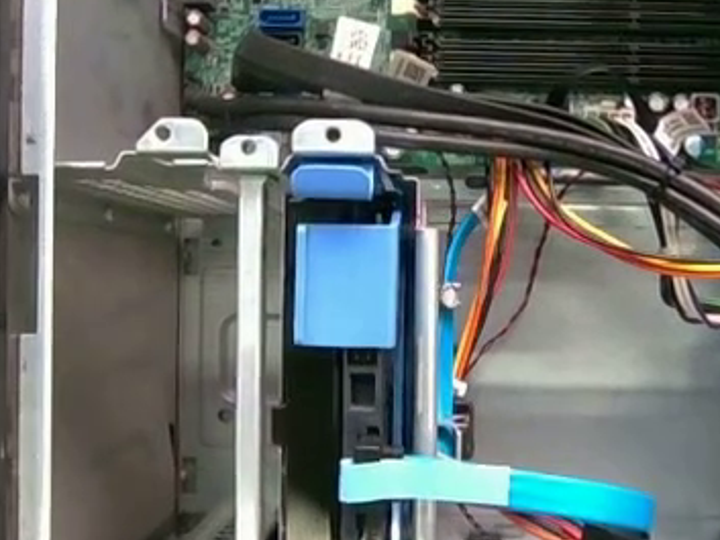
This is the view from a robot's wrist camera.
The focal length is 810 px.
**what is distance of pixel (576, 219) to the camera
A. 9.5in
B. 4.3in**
A. 9.5in

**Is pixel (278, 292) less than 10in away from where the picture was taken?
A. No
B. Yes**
B. Yes

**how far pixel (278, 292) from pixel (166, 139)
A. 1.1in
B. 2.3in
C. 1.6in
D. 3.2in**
C. 1.6in

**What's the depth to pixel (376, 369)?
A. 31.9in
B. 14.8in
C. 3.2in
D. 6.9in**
D. 6.9in

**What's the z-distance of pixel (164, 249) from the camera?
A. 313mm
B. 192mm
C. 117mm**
A. 313mm

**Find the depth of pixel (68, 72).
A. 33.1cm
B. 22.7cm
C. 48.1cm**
B. 22.7cm

